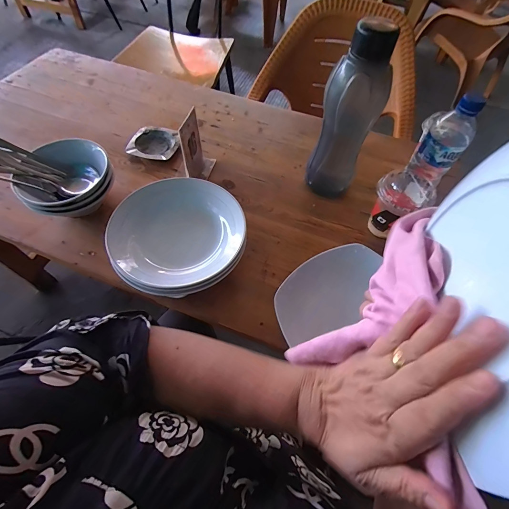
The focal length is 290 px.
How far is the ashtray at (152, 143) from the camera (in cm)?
66.7
